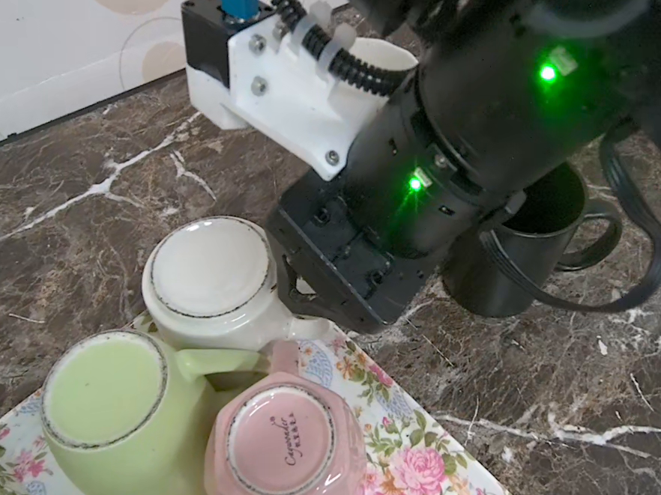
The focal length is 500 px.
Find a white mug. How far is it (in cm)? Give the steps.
Location: (210, 272)
Edges: (217, 216), (243, 349)
Span in the image = sqrt((243 - 217)**2 + (349 - 216)**2) = 136 px
Actual span ~ 8.1 cm
Depth = focal length * actual span / span in the image = 500 * 8.1 / 136 = 29.8 cm
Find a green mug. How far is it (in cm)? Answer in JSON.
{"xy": [130, 400], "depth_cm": 23.3}
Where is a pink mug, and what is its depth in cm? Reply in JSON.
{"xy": [285, 462], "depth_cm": 21.6}
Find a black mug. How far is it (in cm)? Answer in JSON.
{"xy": [569, 207], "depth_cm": 34.3}
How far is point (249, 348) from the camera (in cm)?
29.7
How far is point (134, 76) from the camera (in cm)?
53.1
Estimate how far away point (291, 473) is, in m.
0.215
